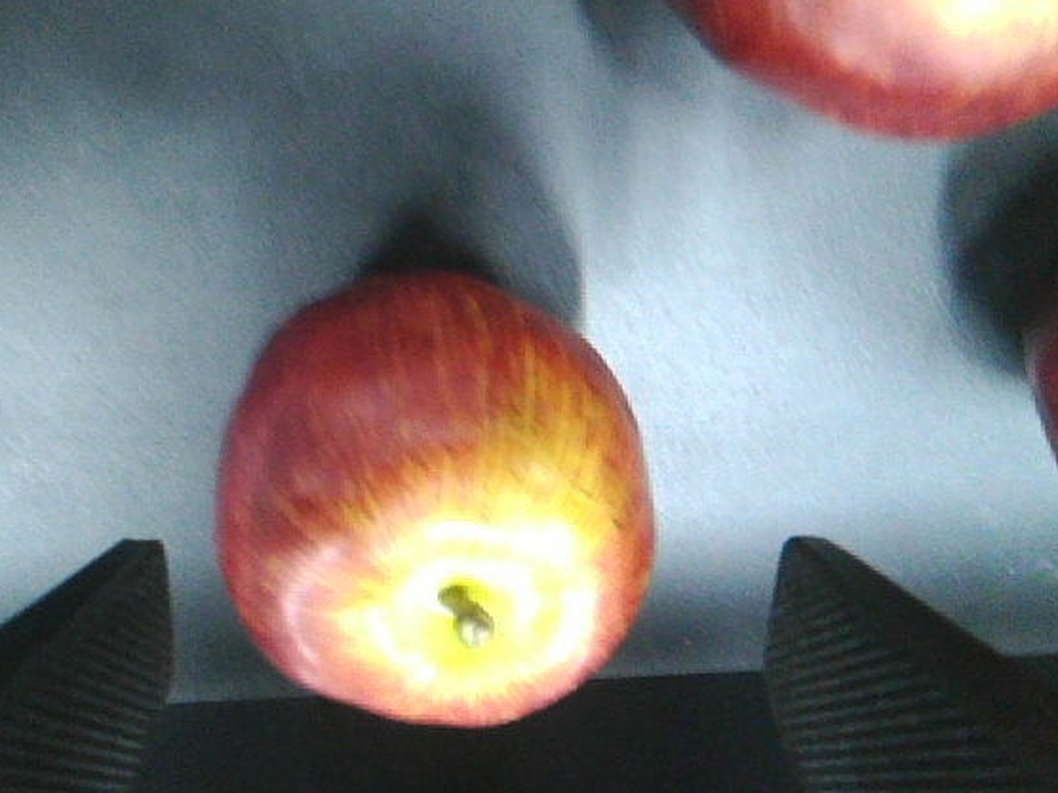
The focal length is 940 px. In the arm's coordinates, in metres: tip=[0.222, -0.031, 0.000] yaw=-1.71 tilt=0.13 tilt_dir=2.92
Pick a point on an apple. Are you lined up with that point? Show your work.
Apple: pixel (417, 478)
Spot straight below the gripper: (471, 526)
Offset right in the image ≈ -0.008 m
Offset up in the image ≈ 0.006 m
Image right, in the arm's axes = (cos(yaw), sin(yaw)) = (cos(-1.71), sin(-1.71)) = (-0.139, -0.990)
Image up, in the arm's axes = (-sin(yaw), cos(yaw)) = (0.990, -0.139)
Move = offset right × image right + offset up × image up = -0.008 × (-0.139, -0.990) + 0.006 × (0.990, -0.139) = (0.007, 0.007) m
Goal = tip + move = (0.222, -0.031) + (0.007, 0.007) = (0.229, -0.024) m
Length of the move = √(0.007² + 0.007²) = 0.010 m
Lined up (within 0.02 m)? 0.010 < 0.02, so yes
